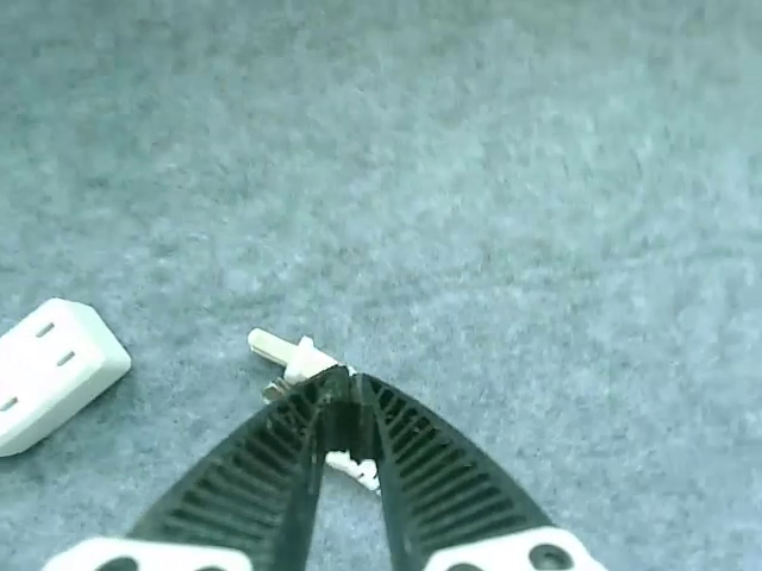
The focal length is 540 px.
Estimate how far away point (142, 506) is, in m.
0.18
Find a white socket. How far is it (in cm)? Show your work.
Position in the image: (52, 370)
Edge pixels: (7, 332), (73, 415)
Apparent span = √((73 - 7)² + (415 - 332)²) = 106 px
Real span ≈ 3.4 cm
Depth = focal length · real span / apparent span = 540 · 3.4 / 106 = 17.3 cm
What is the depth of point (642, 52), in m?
0.22
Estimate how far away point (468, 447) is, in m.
0.10
